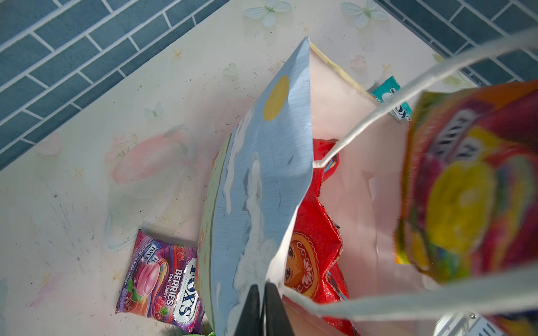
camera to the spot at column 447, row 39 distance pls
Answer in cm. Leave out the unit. 47.6
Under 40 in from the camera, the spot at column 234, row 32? yes
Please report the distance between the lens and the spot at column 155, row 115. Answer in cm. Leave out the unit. 42.4
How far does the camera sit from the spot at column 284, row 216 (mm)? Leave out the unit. 99
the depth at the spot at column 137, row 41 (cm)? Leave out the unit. 42.9
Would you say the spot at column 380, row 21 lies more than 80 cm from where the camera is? no
